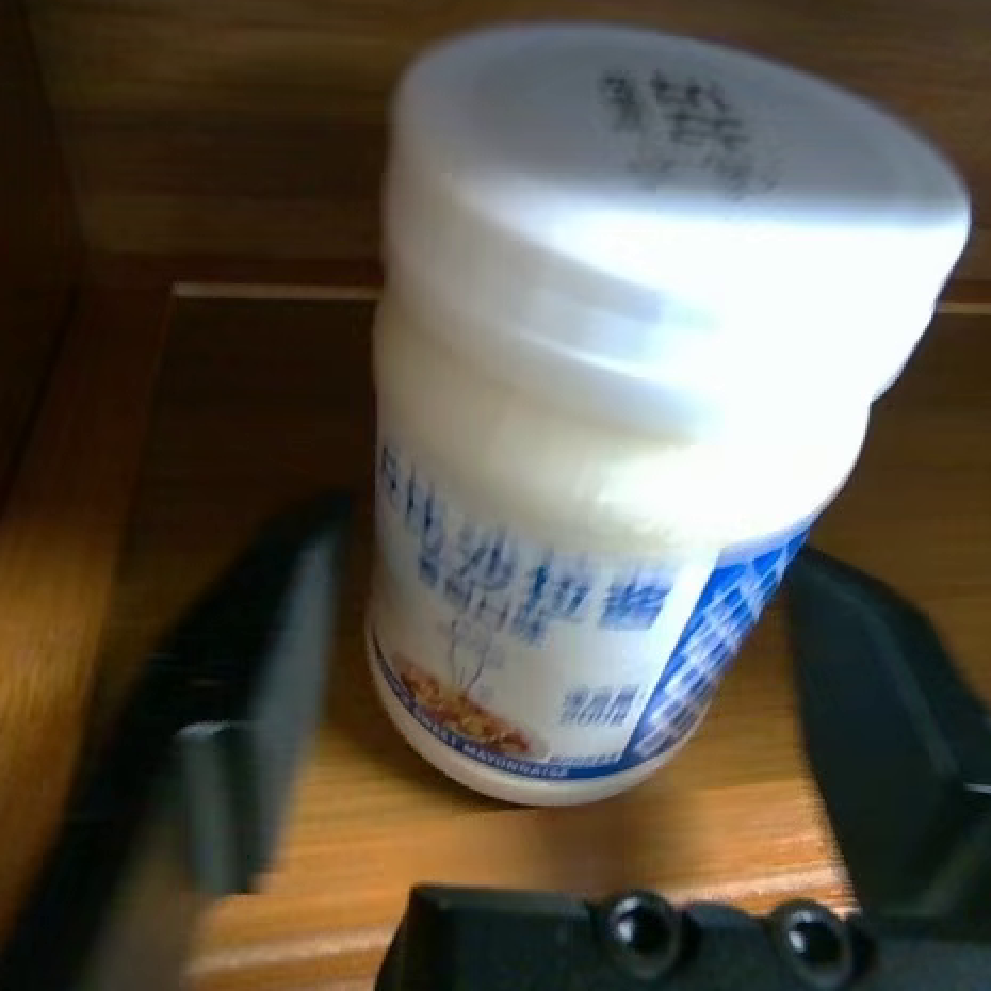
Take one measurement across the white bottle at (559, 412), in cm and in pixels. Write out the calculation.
Actual span ≈ 9.8 cm
Edges: (400, 730), (739, 53)
Apparent span = √((739 - 400)² + (730 - 53)²) = 757 px
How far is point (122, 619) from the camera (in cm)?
14.0
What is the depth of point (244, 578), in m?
0.093
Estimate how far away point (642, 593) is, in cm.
9.2
